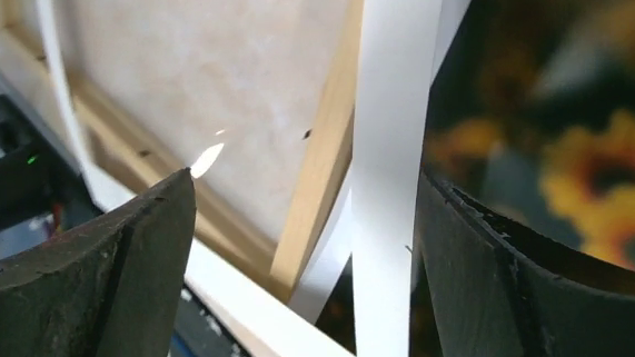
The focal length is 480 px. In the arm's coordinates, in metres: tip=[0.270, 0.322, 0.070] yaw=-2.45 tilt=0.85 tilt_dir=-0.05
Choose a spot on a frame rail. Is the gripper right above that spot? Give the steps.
Frame rail: at (330, 154)
Where the gripper would land: (393, 131)
Error right in the picture: about -0.021 m
Error up in the picture: about -0.011 m
Picture right, in the arm's axes = (cos(yaw), sin(yaw)) = (cos(-2.45), sin(-2.45)) = (-0.770, -0.638)
Picture up, in the arm's axes = (-sin(yaw), cos(yaw)) = (0.638, -0.770)
Move = error right * picture right + error up * picture up = -0.021 * (-0.770, -0.638) + (-0.011) * (0.638, -0.770) = (0.009, 0.022) m
Goal = tip + move = (0.270, 0.322) + (0.009, 0.022) = (0.279, 0.344) m
Length of the move = sqrt(0.009^2 + 0.022^2) = 0.024 m
Lined up (within 0.02 m)? 0.024 >= 0.02, so no
